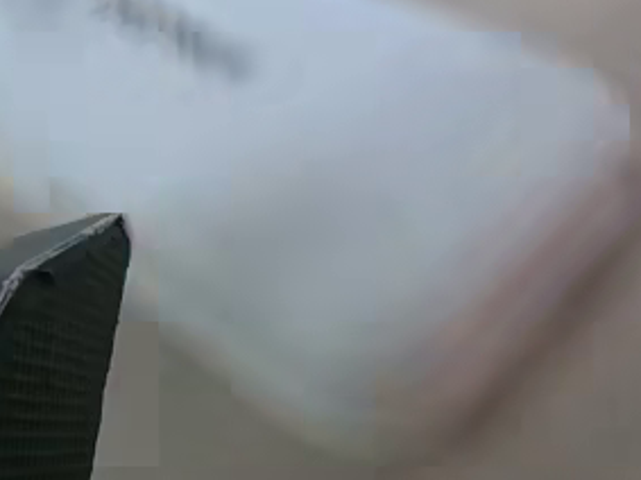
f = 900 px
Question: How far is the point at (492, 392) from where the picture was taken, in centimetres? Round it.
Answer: 13cm

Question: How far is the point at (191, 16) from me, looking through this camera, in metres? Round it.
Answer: 0.18m

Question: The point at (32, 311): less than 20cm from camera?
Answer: yes

